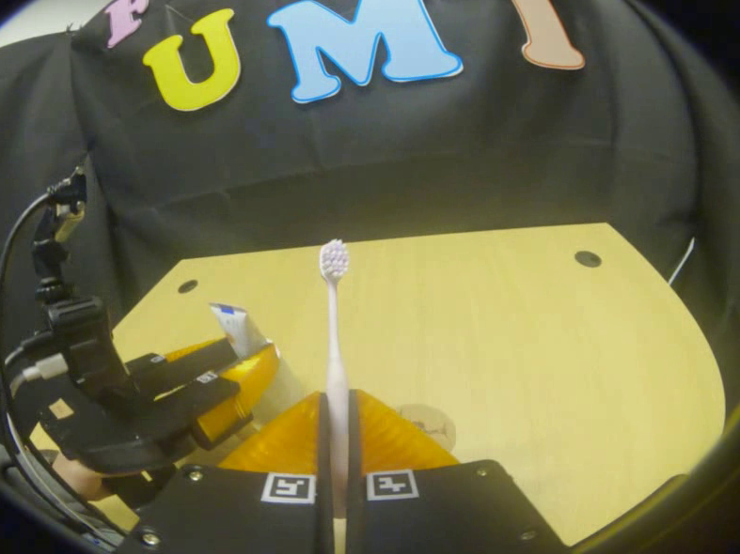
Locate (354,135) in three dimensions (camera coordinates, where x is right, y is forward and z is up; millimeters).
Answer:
(-27, 569, 334)

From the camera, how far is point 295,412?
0.118 m

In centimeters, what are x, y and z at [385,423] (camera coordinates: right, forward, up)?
(0.8, 11.1, -6.8)

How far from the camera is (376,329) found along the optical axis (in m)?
0.423

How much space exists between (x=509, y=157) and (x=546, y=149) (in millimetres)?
87

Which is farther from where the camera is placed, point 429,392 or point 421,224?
point 421,224

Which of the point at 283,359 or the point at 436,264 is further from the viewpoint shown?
the point at 436,264

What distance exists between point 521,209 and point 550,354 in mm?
388

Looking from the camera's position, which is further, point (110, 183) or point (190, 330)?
point (110, 183)

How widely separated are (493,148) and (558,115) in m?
0.173

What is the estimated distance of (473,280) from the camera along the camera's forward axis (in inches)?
19.10

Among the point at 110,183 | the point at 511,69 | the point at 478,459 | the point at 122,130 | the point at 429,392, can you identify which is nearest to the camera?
the point at 478,459

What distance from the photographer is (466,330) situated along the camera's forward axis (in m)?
0.390

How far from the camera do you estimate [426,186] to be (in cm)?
59.9

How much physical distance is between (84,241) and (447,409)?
3.977ft

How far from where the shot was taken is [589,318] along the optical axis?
0.346 metres

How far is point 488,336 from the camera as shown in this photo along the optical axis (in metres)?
0.370

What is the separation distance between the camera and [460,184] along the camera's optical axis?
57.7 centimetres

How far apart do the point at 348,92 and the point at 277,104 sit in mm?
176

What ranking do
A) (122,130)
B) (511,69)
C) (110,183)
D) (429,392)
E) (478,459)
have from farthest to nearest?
(110,183) > (122,130) > (511,69) > (429,392) > (478,459)

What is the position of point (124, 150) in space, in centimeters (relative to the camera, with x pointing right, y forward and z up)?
(-79.3, 66.1, 47.5)

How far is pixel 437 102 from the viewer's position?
47.0 centimetres

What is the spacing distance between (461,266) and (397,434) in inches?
18.34
